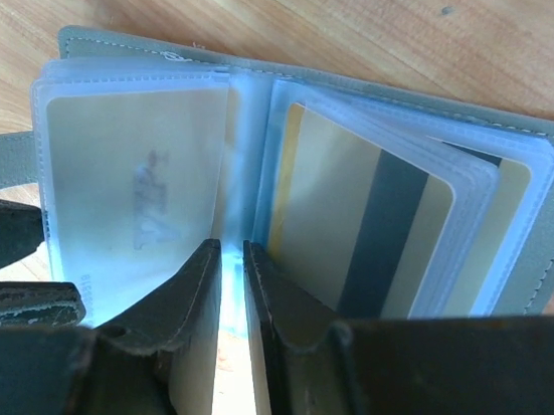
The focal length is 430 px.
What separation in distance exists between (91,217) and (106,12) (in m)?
0.071

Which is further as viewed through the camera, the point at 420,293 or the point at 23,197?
the point at 23,197

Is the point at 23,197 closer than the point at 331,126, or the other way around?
the point at 331,126

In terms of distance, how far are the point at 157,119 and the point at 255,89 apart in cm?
2.9

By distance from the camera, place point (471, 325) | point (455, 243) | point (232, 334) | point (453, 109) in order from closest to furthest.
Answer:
point (471, 325)
point (455, 243)
point (453, 109)
point (232, 334)

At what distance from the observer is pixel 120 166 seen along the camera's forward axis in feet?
0.382

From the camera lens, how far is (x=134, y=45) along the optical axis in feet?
0.443

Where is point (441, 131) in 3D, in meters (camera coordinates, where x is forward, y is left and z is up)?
(0.110, -0.040, 0.019)

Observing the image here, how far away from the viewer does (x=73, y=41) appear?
0.143 metres

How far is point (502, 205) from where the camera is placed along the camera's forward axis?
0.112 meters

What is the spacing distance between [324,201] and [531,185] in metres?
0.049

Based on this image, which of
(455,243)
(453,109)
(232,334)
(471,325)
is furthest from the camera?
(232,334)

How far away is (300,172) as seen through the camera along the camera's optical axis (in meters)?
0.119

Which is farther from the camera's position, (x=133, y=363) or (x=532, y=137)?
(x=532, y=137)

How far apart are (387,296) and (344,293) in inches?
0.54

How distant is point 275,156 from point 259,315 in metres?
0.051

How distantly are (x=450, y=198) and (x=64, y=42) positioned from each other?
136mm

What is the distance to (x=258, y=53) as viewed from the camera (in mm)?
125

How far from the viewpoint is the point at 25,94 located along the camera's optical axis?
164 millimetres

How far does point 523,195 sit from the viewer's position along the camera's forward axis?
109 millimetres

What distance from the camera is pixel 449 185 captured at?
85 millimetres

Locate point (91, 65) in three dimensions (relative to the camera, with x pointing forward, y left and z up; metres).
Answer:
(0.111, 0.050, 0.038)

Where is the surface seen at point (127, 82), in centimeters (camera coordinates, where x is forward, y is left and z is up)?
(11.0, 4.0, 3.3)
